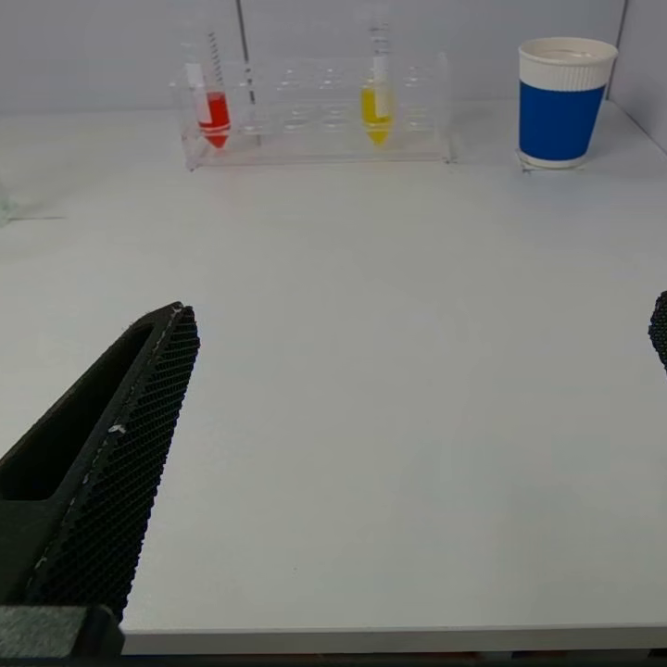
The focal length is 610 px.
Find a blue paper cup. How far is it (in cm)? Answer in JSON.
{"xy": [564, 61], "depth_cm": 45.6}
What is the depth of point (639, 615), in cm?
21.1
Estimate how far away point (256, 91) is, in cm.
66.8
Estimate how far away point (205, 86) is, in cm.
50.6
